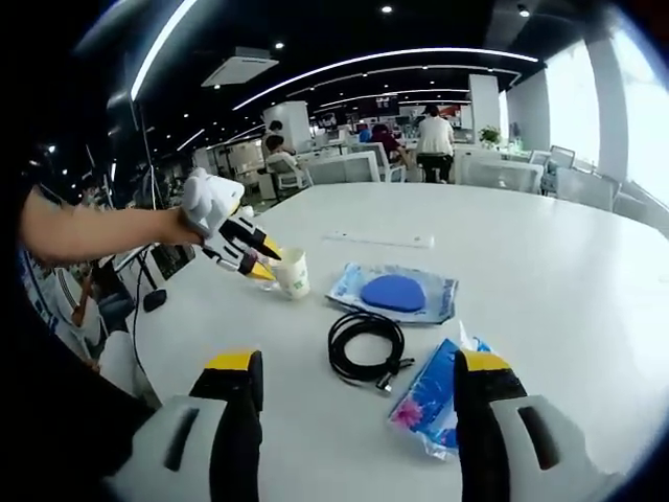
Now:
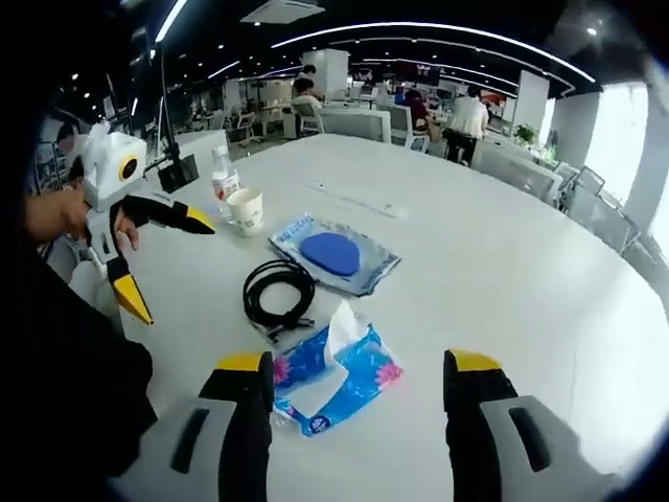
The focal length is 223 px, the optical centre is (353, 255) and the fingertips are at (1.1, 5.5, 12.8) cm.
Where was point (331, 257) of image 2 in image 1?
[397, 297]
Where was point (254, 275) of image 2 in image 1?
[332, 335]
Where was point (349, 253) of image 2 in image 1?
[411, 289]
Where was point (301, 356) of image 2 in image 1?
[426, 393]
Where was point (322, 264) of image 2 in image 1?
[390, 305]
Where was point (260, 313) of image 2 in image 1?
[356, 368]
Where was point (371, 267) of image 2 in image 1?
[436, 294]
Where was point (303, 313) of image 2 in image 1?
[401, 355]
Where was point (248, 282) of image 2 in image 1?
[330, 344]
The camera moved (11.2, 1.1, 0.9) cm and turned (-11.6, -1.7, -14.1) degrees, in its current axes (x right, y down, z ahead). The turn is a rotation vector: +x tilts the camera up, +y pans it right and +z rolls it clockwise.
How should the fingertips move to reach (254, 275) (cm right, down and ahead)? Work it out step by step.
In image 1: (332, 335)
Lens distortion: too large to triangulate
Estimated depth ≈ 31.3 cm
Right of the camera ≈ -15.0 cm
Down from the camera ≈ 3.1 cm
Offset = (right, down, depth) - fingertips = (-15.0, 3.1, 31.3) - (1.1, 5.5, 12.8) = (-16.1, -2.4, 18.5) cm
Between the fingers? no
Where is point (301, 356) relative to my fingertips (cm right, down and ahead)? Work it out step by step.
In image 1: (426, 393)
Lens distortion: too large to triangulate
Estimated depth ≈ 22.9 cm
Right of the camera ≈ -5.9 cm
Down from the camera ≈ 11.4 cm
Offset = (right, down, depth) - fingertips = (-5.9, 11.4, 22.9) - (1.1, 5.5, 12.8) = (-7.0, 5.9, 10.1) cm
Between the fingers? no
